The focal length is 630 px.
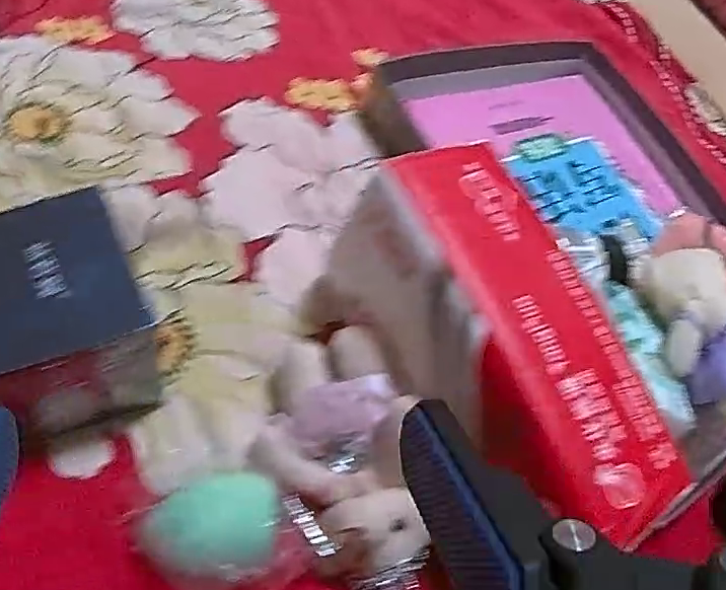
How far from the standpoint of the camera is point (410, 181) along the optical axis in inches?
9.55

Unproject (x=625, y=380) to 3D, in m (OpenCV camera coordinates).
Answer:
(0.106, 0.035, 0.231)

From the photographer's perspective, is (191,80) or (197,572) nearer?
(197,572)

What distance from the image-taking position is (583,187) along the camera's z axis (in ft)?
1.317

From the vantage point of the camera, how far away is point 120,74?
1.114 feet

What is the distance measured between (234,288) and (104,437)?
93 millimetres

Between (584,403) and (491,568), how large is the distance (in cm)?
14.8

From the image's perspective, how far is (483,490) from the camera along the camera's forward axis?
0.310 ft

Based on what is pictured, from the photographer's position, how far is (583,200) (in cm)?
39.4

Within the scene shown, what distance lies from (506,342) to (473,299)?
0.065ft

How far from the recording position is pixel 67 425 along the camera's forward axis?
237mm

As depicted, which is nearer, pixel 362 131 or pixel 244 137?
pixel 244 137

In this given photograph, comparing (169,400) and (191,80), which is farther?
(191,80)

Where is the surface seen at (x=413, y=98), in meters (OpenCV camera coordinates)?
(0.035, -0.123, 0.384)

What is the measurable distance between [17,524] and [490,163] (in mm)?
252

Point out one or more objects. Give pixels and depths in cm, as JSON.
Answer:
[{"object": "dark blue box", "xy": [44, 291], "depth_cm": 20.5}, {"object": "mint-green soft ball", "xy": [214, 524], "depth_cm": 21.0}, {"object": "grey tray", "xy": [661, 129], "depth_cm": 43.4}, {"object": "red carton", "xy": [543, 335], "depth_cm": 22.7}]

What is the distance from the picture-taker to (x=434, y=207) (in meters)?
0.240

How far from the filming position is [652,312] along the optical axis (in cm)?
31.0
